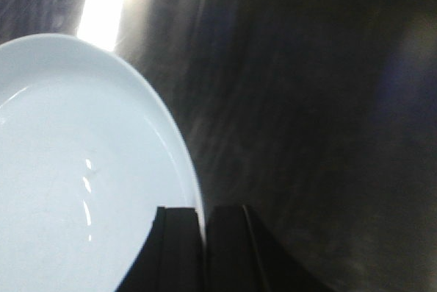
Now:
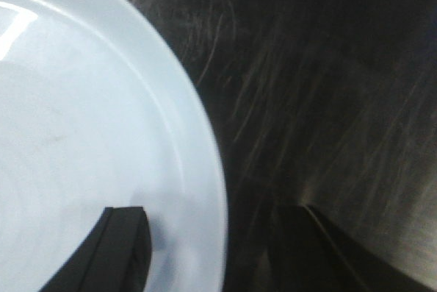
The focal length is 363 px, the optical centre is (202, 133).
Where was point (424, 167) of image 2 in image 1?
[281, 201]
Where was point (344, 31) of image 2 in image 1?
[230, 129]
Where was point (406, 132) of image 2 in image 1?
[269, 182]
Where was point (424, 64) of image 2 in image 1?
[277, 143]
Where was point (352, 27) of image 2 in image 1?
[234, 126]
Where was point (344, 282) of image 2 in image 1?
on the gripper
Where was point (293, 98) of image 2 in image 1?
[204, 167]
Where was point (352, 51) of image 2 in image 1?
[235, 139]
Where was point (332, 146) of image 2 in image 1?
[227, 193]
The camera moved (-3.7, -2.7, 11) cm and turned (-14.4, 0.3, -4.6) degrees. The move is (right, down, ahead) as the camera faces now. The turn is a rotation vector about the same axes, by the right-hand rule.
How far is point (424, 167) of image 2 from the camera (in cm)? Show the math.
Same point in image 1: (281, 201)
Lens distortion: small
Corrected for the turn = (281, 201) rotated by (14.4, -0.3, 4.6) degrees = (276, 115)
Parallax in x = 276 - 424 = -148 px
Pixels from centre = 276 - 202 = 74 px
Depth = (focal length × move right - pixels from centre × move ahead) / parallax = (363 × (-3.7) - 74 × 11) / (-148) = (-1343.1 - 814) / (-148) = -2157.1 / (-148) = 14.6 cm
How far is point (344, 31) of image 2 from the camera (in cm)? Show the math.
Same point in image 1: (230, 129)
Lens distortion: small
Corrected for the turn = (230, 129) rotated by (14.4, -0.3, 4.6) degrees = (233, 38)
Parallax in x = 233 - 344 = -111 px
Pixels from centre = 233 - 202 = 31 px
Depth = (focal length × move right - pixels from centre × move ahead) / parallax = (363 × (-3.7) - 31 × 11) / (-111) = (-1343.1 - 341) / (-111) = -1684.1 / (-111) = 15.2 cm
